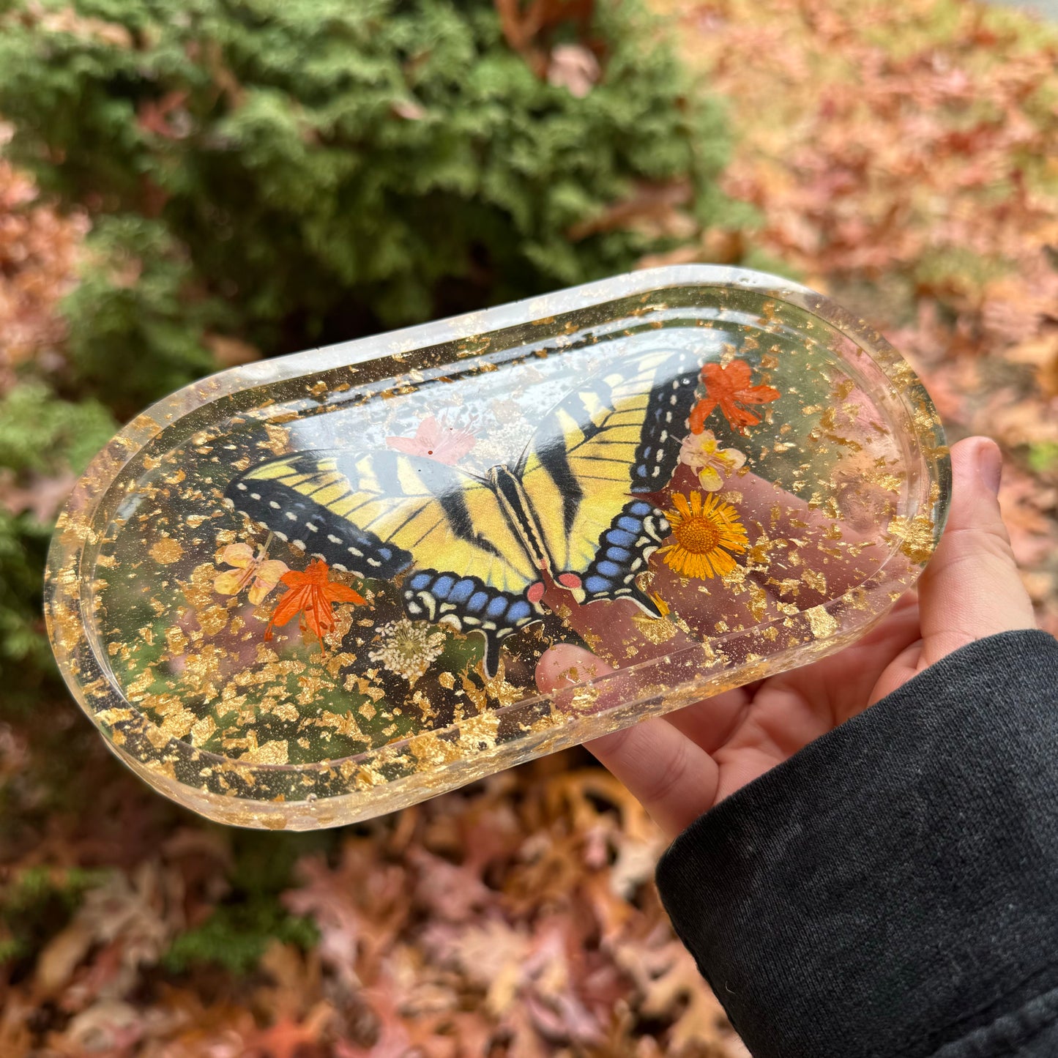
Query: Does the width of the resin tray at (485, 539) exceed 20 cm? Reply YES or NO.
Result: NO
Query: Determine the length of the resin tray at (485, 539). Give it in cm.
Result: Approx. 19.5 cm
